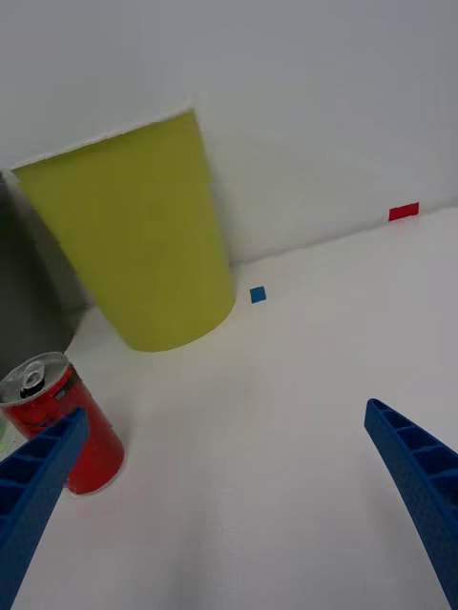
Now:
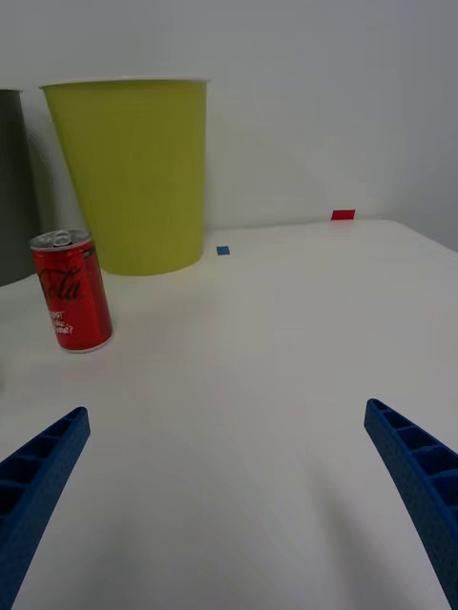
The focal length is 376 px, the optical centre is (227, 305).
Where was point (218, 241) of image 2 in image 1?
[253, 280]
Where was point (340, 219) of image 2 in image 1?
[399, 218]
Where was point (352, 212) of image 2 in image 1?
[415, 205]
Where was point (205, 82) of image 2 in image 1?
[190, 113]
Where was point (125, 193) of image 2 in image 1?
[123, 269]
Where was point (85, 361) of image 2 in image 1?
[93, 509]
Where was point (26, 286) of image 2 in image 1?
hidden
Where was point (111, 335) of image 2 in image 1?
[122, 460]
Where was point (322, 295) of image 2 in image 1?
[387, 360]
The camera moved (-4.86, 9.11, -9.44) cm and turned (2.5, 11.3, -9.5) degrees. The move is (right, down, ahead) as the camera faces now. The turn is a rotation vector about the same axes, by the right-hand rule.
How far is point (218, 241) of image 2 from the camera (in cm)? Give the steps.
Same point in image 1: (253, 280)
Lens distortion: small
Without the rotation = (253, 280) rotated by (-2.5, -11.3, 9.5) degrees = (181, 295)
Disparity in y = 295 - 241 = 54 px
Pixels from centre = 295 - 305 = -10 px
Depth = (focal length × move down - pixels from centre × move ahead) / disparity = (376 × 9.11 - (-10) × (-9.44)) / 54 = (3425.36 - 94.4) / 54 = 3330.96 / 54 = 61.7 cm
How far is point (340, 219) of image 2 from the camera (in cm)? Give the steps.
Same point in image 1: (399, 218)
Lens distortion: small
Without the rotation = (399, 218) rotated by (-2.5, -11.3, 9.5) degrees = (325, 262)
Disparity in y = 262 - 219 = 43 px
Pixels from centre = 262 - 305 = -43 px
Depth = (focal length × move down - pixels from centre × move ahead) / disparity = (376 × 9.11 - (-43) × (-9.44)) / 43 = (3425.36 - 405.92) / 43 = 3019.44 / 43 = 70.2 cm
